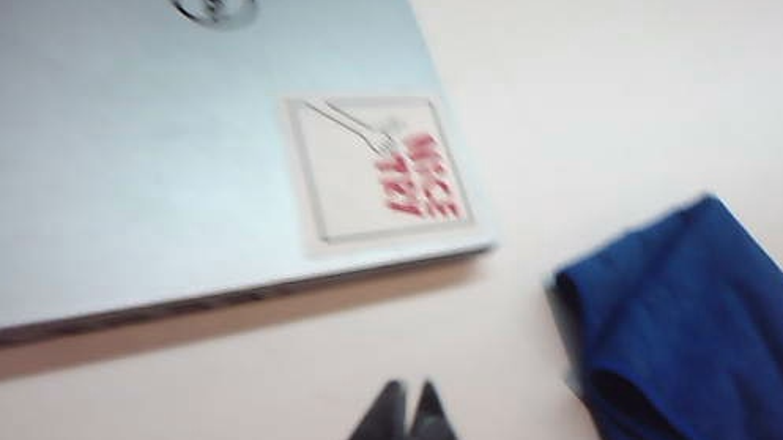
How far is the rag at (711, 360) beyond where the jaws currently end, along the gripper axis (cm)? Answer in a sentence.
In the pointing direction, the distance still to close between the jaws and the rag at (711, 360) is 19.1 cm.

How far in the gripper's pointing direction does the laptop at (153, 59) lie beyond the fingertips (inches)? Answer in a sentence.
The remaining forward travel before the fingers are even with the laptop at (153, 59) is 9.5 in.

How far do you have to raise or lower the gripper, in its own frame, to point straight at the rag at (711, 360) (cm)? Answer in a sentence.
The up/down move of the end effector in its own frame that lines it up with the rag at (711, 360) is 19.6 cm down.

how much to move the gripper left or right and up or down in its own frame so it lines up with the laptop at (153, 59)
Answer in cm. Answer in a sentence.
The alignment correction needed for the laptop at (153, 59) in gripper coordinates is 14.5 cm to the left and 5.6 cm down.

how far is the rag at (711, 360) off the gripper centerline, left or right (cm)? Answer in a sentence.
Measured left/right from the fingertips, the rag at (711, 360) sits 12.2 cm to the right.

